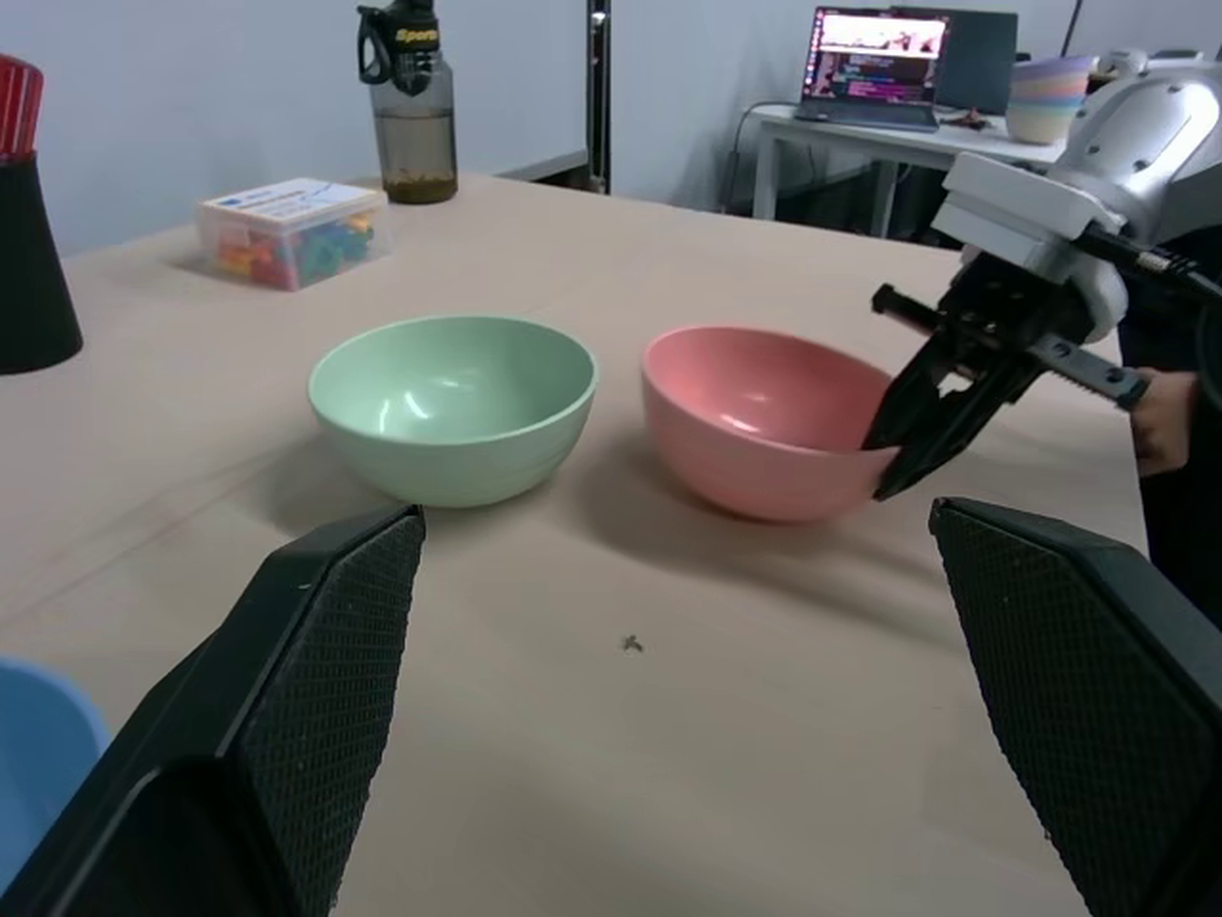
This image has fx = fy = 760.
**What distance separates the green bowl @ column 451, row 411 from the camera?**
39.5 centimetres

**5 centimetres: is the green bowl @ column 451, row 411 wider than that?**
Yes

